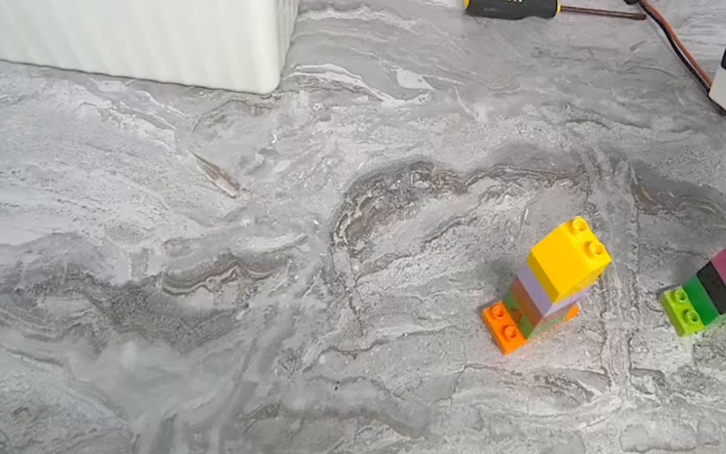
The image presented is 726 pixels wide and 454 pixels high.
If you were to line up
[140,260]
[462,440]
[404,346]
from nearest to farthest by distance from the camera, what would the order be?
1. [462,440]
2. [404,346]
3. [140,260]

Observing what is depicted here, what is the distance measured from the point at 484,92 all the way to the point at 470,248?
15.1 cm

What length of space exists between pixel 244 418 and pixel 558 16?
0.452 meters

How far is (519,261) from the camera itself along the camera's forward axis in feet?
1.370

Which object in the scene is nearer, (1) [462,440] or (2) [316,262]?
(1) [462,440]

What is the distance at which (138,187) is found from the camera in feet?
1.446

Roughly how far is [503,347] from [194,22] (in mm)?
310

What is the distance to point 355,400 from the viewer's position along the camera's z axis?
0.366 m

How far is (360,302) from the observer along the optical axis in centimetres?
39.9

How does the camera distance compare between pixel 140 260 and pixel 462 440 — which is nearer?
pixel 462 440

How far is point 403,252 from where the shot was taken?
42.0 centimetres

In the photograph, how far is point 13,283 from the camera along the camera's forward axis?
0.400 metres

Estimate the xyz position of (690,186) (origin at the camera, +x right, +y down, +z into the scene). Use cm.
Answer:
(27.6, -3.2, 45.6)

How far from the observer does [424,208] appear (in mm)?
439

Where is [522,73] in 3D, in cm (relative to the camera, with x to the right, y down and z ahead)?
(14.8, -13.2, 51.3)

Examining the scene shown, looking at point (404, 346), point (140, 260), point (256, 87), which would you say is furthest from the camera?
point (256, 87)

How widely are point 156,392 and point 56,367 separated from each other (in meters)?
0.066

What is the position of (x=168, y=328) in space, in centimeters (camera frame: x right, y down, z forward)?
(-12.7, 6.3, 38.7)

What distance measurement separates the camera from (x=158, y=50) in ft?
1.490

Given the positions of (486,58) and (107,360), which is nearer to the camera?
(107,360)

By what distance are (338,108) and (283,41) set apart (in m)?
0.066

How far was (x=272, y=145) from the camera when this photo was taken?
0.464 metres

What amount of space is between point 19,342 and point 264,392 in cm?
15.8
